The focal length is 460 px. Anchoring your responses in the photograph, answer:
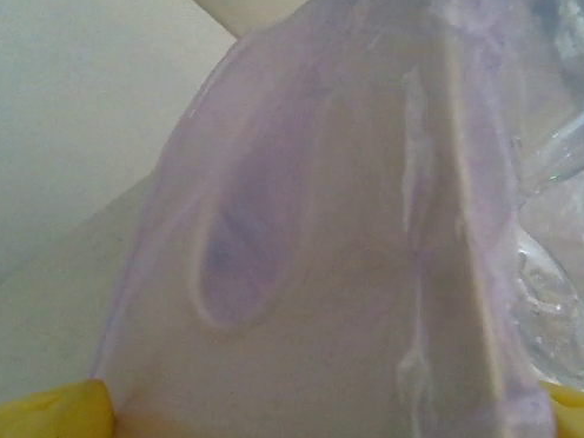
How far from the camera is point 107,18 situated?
40.3cm

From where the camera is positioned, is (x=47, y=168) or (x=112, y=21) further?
(x=112, y=21)

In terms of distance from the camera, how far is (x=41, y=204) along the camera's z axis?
0.313 m

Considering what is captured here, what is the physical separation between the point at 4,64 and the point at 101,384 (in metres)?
0.315

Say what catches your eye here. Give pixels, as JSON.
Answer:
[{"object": "clear liner bag", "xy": [577, 185]}]

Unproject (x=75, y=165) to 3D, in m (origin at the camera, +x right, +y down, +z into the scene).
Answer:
(-0.159, -0.039, 0.341)

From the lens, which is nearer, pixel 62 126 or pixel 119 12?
pixel 62 126

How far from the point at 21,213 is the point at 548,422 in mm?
317

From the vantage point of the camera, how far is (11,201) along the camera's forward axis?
0.979 ft

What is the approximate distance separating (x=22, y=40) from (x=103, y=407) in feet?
1.106

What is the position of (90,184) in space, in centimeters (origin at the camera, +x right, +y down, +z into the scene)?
(-15.0, -2.6, 34.5)

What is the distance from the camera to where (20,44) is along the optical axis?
335 mm

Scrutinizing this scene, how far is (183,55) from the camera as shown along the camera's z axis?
0.462m

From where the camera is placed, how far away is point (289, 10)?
1.749 ft

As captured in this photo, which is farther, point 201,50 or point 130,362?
point 201,50

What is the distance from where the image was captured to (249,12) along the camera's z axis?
540 mm

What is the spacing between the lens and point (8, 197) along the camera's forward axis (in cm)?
29.8

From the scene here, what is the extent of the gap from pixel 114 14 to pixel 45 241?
0.220 metres
